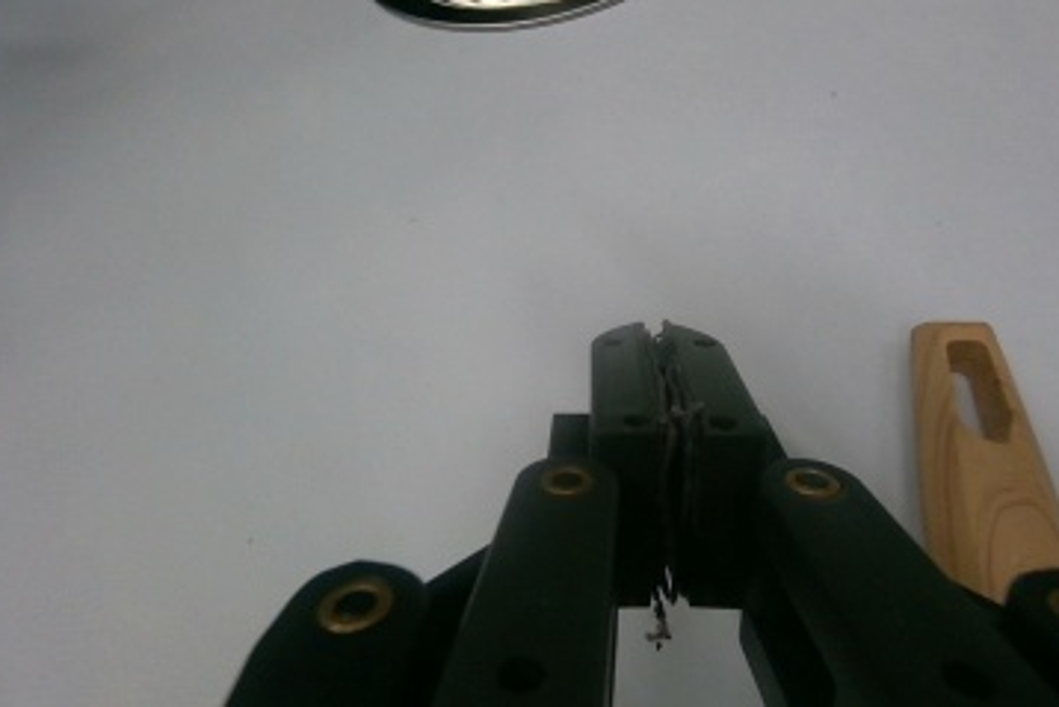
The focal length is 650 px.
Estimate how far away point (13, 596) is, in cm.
14.3
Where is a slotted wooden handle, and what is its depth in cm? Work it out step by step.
Location: (983, 454)
Opposite edges: (918, 477), (1035, 435)
Span in the image = √((1035 − 918)² + (477 − 435)²) = 124 px
Actual span ≈ 2.1 cm
Distance = focal length × actual span / span in the image = 650 × 2.1 / 124 = 11.0 cm
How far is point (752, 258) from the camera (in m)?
0.160
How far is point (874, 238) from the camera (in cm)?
15.8
